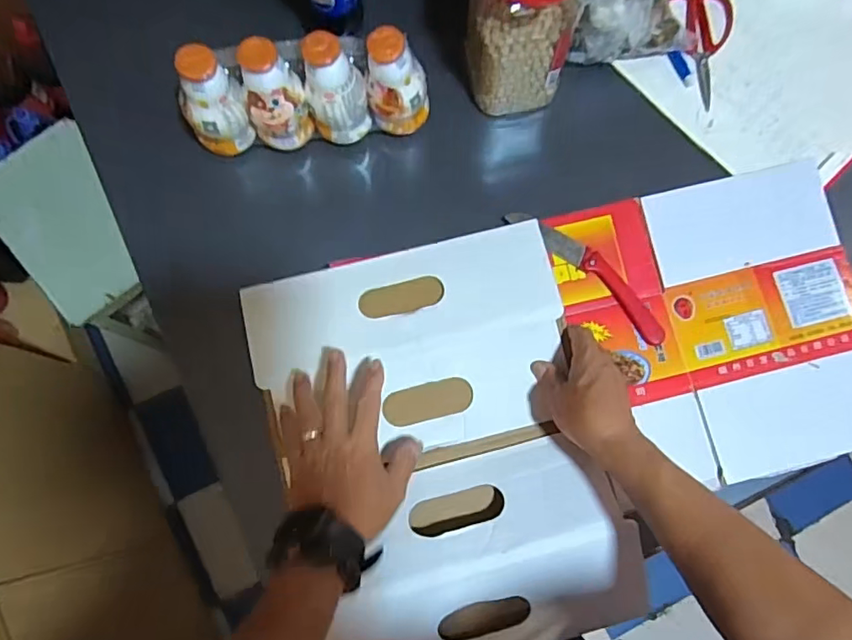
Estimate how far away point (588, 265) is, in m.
0.57
